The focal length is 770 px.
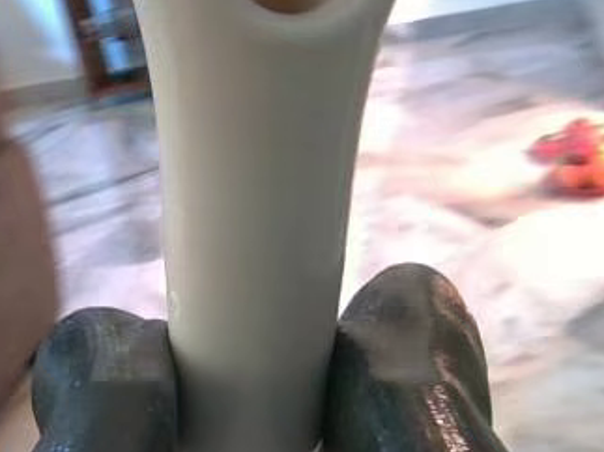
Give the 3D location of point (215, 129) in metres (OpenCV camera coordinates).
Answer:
(-0.008, -0.009, 0.071)

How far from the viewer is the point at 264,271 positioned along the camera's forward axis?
0.08m

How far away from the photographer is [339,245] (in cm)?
8.7

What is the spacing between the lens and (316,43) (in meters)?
0.07

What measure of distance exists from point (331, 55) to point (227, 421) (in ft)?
0.14

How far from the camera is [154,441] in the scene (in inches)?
2.70

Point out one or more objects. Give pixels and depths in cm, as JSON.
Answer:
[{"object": "pale broom handle", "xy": [266, 232], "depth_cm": 7.7}]

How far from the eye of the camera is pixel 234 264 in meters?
0.08

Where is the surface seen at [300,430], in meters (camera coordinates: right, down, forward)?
(0.000, 0.025, 0.093)

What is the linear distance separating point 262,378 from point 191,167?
27 millimetres

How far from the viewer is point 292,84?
0.07 m

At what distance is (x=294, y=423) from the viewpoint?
92 mm

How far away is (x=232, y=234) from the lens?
0.08 metres
